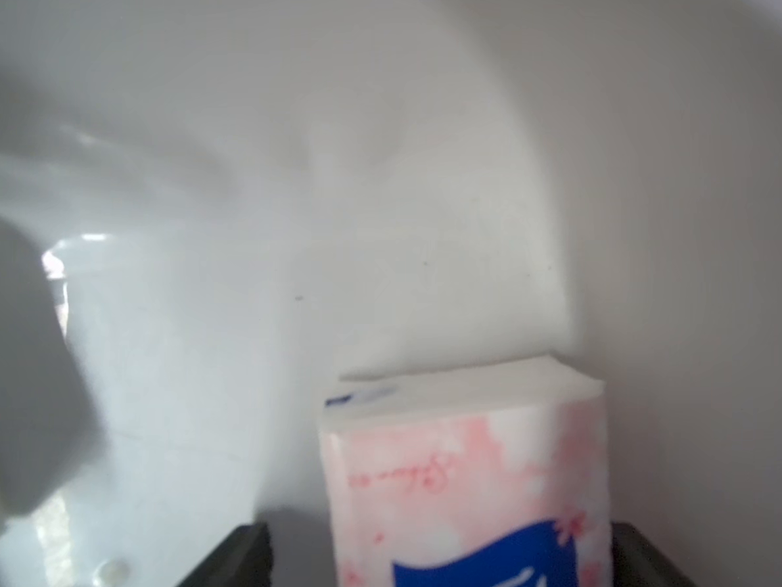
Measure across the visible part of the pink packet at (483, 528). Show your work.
Actual size: about 4.8 cm
Opposite edges: (334, 536), (609, 522)
Size in the image = sqrt((609 - 334)^2 + (536 - 522)^2) = 275 px
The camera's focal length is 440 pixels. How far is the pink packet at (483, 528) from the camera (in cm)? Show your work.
Depth = focal length * actual size / size in the image = 440 * 4.8 / 275 = 7.7 cm
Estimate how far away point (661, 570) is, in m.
0.080
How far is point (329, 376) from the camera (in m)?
0.099
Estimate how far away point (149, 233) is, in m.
0.088
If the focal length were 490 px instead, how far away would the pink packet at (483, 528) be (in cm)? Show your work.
Depth = focal length * actual size / size in the image = 490 * 4.8 / 275 = 8.6 cm
